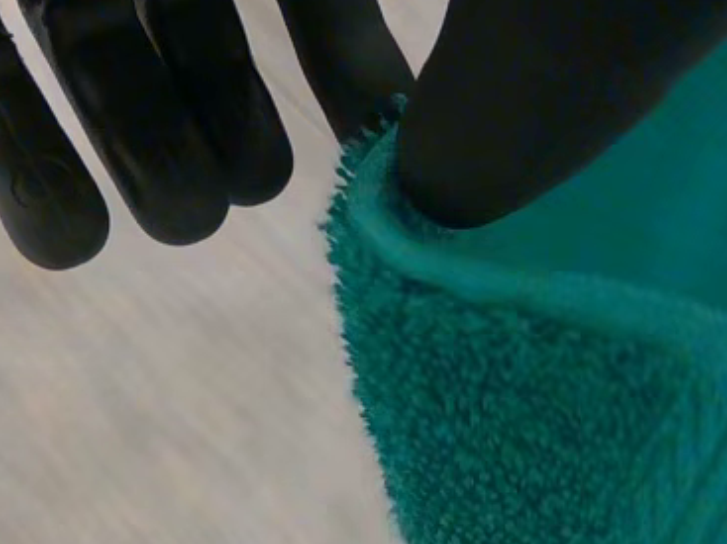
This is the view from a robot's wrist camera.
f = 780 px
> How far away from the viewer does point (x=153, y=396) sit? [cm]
57.1
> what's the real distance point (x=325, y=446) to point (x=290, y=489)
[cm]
4.2
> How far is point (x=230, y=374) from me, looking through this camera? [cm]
58.5
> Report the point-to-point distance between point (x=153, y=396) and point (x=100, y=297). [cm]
8.4
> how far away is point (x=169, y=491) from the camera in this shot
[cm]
57.0
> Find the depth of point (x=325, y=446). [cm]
59.9
